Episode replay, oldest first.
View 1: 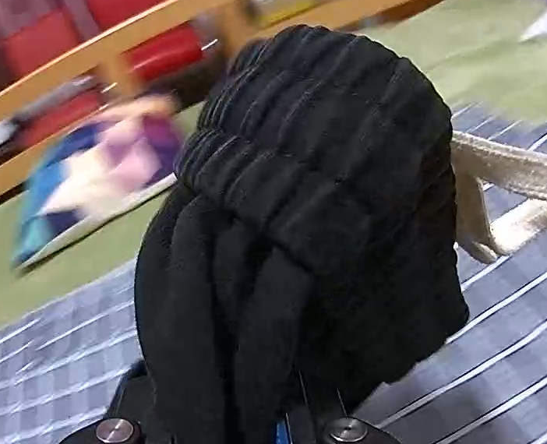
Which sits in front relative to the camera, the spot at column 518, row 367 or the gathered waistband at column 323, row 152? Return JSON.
{"answer": "gathered waistband at column 323, row 152"}
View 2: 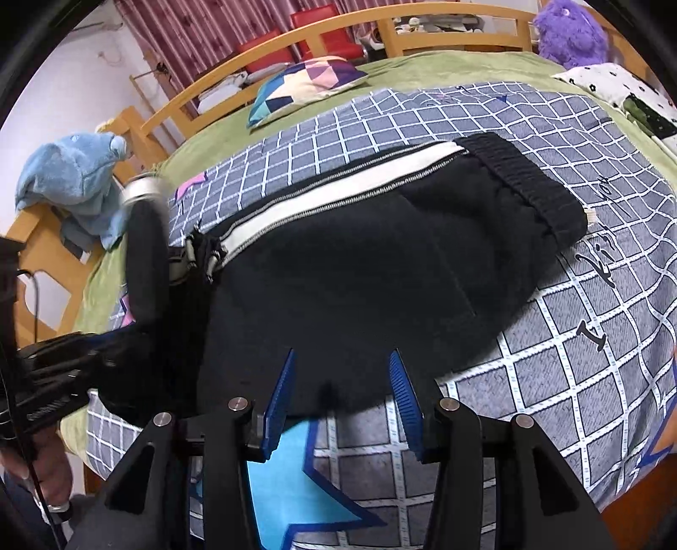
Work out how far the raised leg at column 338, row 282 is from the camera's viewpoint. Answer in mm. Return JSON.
{"answer_mm": 208}
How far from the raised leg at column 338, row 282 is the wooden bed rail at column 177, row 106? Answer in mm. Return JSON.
{"answer_mm": 1160}
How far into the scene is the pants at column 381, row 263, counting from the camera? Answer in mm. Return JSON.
{"answer_mm": 201}
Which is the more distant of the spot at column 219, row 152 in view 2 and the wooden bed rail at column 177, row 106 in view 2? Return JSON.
{"answer": "wooden bed rail at column 177, row 106 in view 2"}
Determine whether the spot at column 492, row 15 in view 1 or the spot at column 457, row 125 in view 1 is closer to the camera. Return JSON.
{"answer": "spot at column 457, row 125 in view 1"}
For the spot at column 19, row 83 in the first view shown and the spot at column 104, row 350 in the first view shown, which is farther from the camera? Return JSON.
{"answer": "spot at column 19, row 83 in the first view shown"}
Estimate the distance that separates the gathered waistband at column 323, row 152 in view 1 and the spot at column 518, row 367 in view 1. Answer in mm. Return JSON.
{"answer_mm": 287}
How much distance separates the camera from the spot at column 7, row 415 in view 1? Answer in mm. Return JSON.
{"answer_mm": 418}
